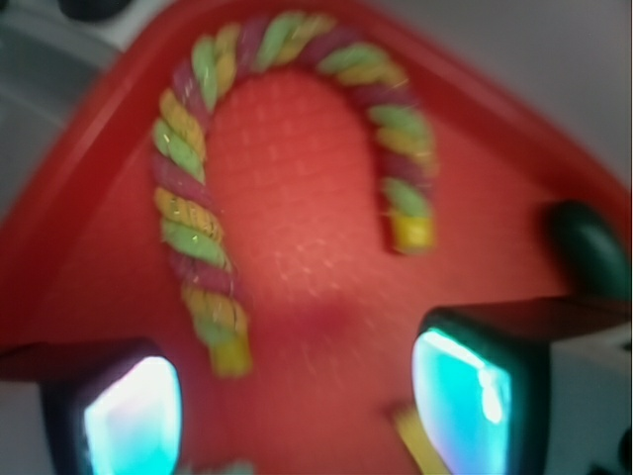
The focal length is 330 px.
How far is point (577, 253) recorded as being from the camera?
12.2 centimetres

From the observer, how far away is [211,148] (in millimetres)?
118

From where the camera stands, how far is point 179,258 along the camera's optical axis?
103 millimetres

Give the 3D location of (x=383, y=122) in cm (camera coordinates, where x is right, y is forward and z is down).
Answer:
(3.1, 12.0, -4.5)

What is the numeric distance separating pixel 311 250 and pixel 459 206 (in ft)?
0.21

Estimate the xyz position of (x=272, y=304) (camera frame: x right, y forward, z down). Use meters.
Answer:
(-0.010, 0.114, 0.022)

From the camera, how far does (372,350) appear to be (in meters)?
0.12

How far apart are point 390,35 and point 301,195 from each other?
7.0 cm

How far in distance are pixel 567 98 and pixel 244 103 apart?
14.4 cm

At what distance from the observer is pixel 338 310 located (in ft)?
0.38

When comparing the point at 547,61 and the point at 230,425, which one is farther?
the point at 547,61

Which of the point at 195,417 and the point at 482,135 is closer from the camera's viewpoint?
the point at 195,417

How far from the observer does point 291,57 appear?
0.12 m

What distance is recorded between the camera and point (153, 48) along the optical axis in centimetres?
10.6

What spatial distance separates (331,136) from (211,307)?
7.7 centimetres

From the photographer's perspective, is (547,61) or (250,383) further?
(547,61)

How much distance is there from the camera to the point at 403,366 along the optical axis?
11.7 centimetres

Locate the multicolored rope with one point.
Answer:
(198,188)
